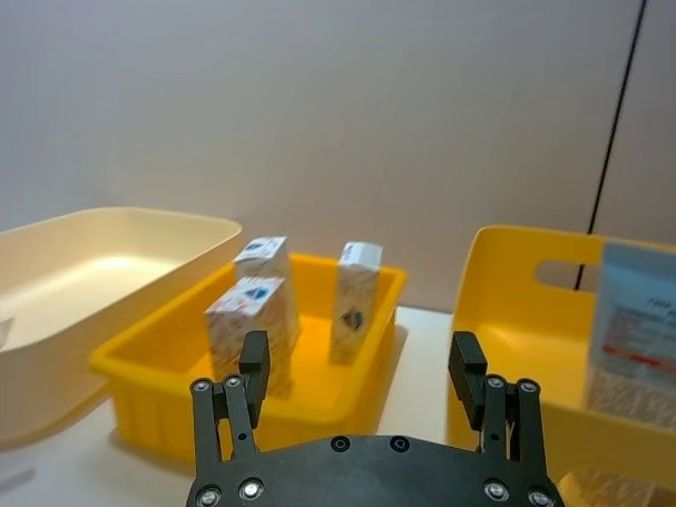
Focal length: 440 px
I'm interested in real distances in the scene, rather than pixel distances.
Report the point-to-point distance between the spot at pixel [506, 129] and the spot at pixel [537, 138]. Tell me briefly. ~3.1 cm
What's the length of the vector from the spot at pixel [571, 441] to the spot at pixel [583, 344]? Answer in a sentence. I get 29.4 cm.
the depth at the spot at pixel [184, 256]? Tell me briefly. Close to 59.8 cm.
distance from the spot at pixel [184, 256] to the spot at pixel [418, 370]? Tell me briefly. Looks like 35.8 cm.
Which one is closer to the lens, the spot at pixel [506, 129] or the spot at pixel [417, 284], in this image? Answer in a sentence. It looks like the spot at pixel [506, 129] is nearer.
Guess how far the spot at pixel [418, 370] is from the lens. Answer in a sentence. It's about 41.1 cm away.
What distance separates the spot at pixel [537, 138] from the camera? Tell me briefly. 43.4 cm.
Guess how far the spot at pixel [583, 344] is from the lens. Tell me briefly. Roughly 44.3 cm.
